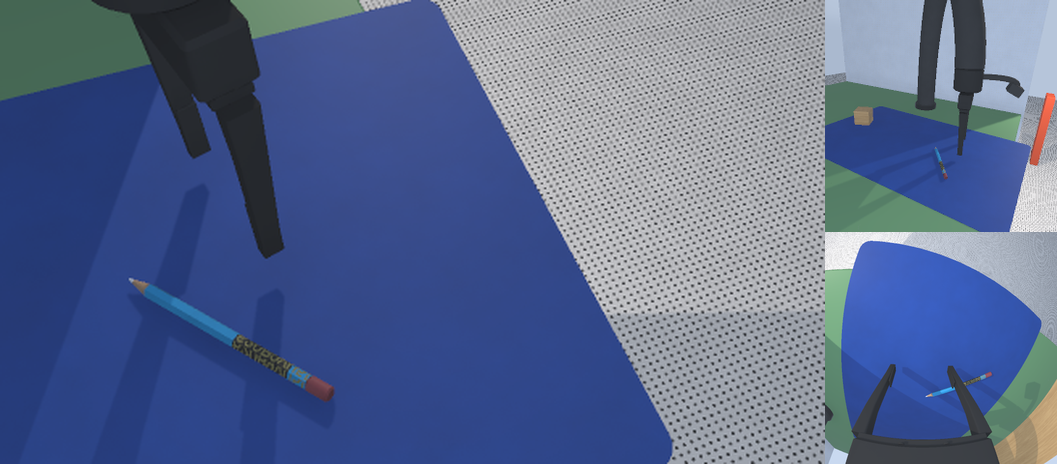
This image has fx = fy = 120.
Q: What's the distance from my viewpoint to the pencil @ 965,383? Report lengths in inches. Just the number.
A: 8.7
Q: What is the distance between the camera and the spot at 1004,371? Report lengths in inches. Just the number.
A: 9.2
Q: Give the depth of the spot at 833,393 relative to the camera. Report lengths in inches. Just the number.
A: 7.6
